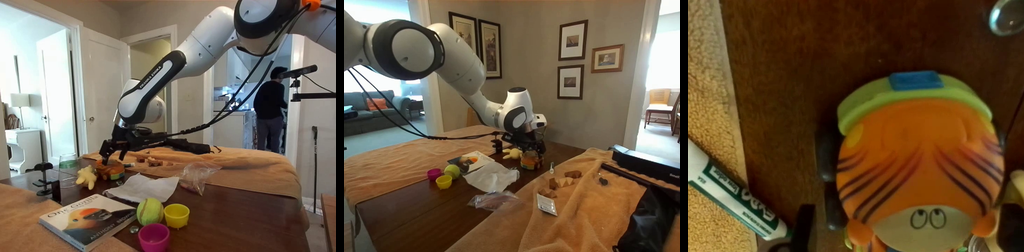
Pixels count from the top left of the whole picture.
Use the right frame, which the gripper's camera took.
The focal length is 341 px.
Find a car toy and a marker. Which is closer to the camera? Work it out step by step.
Car toy: pixel (922, 121), depth ≈ 13.7 cm
Marker: pixel (731, 197), depth ≈ 19.2 cm
Comparison: 13.7 < 19.2
Closer: car toy
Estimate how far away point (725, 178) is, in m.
0.189
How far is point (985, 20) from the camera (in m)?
0.148
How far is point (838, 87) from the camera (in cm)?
16.5
